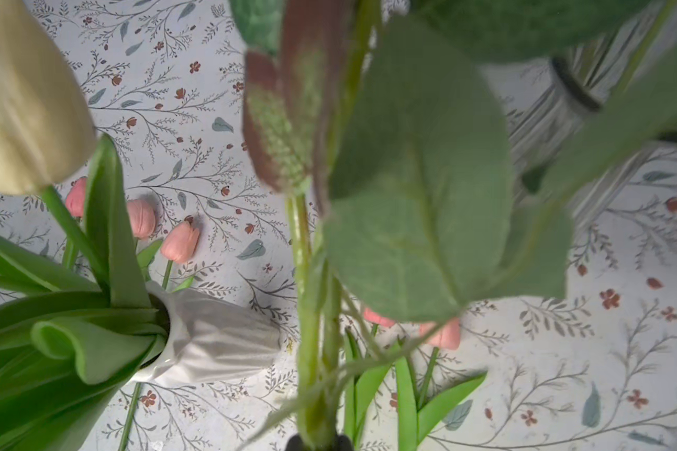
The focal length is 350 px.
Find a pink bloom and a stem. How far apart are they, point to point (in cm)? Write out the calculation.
Pink bloom: at (138, 207), depth ~ 40.0 cm
Stem: at (131, 406), depth ~ 36.8 cm
Offset in the image plane ~ 19.8 cm
Depth offset = 40.0 - 36.8 = 3.2 cm
Straight-line distance = sqrt(offset in the image plane**2 + depth offset**2) = sqrt(19.8**2 + 3.2**2) = 20.1 cm
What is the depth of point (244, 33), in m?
0.069
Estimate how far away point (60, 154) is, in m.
0.089
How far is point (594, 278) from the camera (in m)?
0.325
